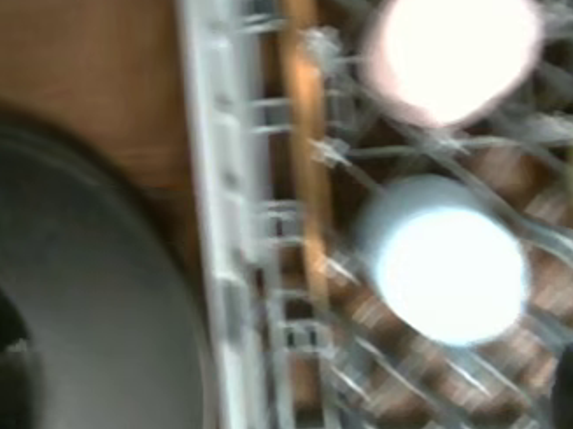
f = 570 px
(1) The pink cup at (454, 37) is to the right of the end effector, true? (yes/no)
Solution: Yes
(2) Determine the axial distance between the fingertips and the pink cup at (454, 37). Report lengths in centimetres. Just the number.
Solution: 16.4
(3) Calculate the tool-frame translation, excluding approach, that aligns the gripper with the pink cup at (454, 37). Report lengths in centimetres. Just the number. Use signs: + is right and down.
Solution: (6.7, -2.0)
